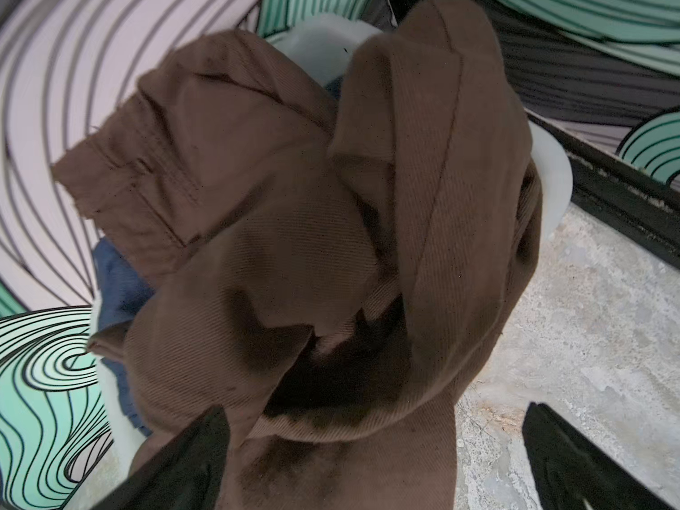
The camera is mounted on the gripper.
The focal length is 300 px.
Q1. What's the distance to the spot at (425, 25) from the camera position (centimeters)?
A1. 11.9

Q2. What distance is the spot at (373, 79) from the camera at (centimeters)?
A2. 11.0

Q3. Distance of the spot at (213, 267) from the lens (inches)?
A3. 5.4

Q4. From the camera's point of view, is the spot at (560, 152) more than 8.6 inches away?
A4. No

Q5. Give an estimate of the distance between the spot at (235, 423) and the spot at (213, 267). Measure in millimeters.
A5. 66

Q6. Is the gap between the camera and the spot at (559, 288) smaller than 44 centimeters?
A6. Yes

